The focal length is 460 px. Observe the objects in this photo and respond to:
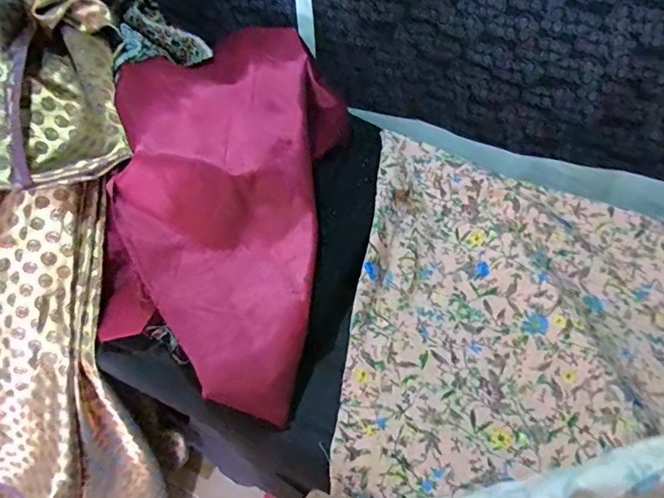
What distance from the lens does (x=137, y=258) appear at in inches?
19.36

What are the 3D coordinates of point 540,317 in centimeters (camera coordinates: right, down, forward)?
(23.5, 7.8, 52.6)

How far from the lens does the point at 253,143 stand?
22.15 inches

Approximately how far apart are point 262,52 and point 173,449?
66.5 centimetres

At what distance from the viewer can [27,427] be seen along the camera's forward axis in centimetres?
58.8

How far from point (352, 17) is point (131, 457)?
79.9cm

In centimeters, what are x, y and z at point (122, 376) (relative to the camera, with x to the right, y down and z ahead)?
(-24.8, 15.1, 55.1)

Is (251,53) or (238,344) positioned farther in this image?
(251,53)

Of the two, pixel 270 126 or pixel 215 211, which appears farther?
pixel 270 126

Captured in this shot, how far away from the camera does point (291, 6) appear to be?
835 mm

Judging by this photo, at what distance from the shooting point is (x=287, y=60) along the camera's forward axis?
2.274 ft

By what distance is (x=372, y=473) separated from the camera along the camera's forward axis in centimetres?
43.6

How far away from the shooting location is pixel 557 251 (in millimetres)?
607

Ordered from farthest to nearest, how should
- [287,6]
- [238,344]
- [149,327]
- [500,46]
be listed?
[287,6] → [500,46] → [149,327] → [238,344]

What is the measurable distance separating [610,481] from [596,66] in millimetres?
621

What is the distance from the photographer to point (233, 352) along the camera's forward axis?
0.472 m

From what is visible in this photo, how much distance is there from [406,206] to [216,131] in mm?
271

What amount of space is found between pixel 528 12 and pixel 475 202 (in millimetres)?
298

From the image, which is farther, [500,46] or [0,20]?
[500,46]

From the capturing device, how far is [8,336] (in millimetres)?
521

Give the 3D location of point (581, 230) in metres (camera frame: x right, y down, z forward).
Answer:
(0.344, -0.026, 0.642)

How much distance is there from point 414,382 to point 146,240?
0.325 meters

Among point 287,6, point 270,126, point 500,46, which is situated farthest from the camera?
point 287,6
